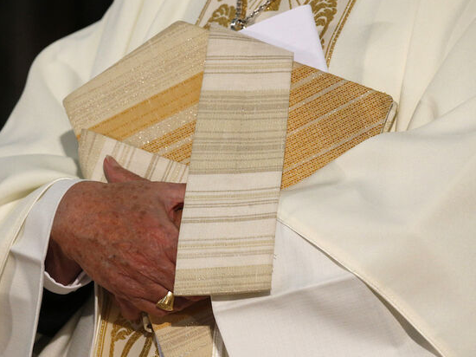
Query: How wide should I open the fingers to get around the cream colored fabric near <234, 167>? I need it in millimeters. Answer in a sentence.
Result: The true width of the cream colored fabric near <234, 167> is 77 mm.
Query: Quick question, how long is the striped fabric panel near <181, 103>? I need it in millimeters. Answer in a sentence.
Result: The overall length of the striped fabric panel near <181, 103> works out to 292 mm.
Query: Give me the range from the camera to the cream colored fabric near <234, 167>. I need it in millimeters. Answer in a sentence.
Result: Relative to the camera, the cream colored fabric near <234, 167> sits at a depth of 913 mm.
